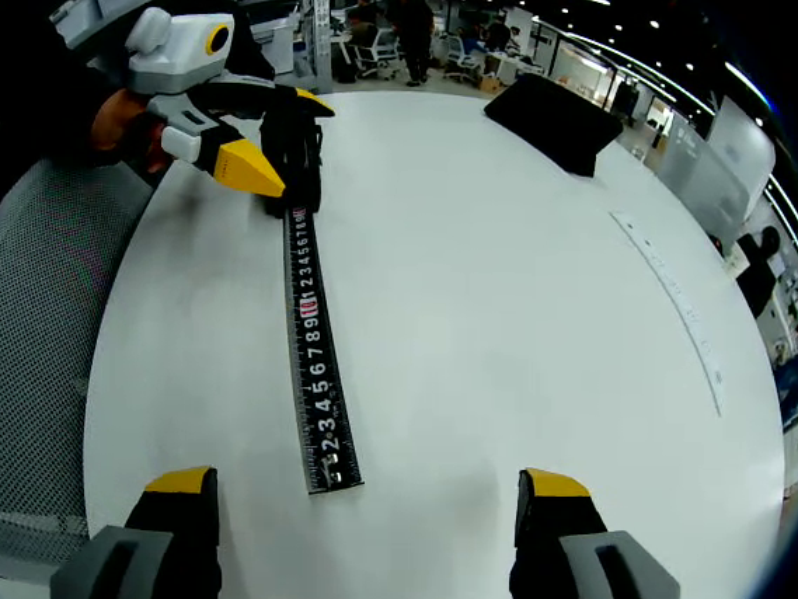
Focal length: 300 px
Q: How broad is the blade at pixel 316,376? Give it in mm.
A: About 24 mm across.
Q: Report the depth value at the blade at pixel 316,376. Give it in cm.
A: 14.9 cm or so.
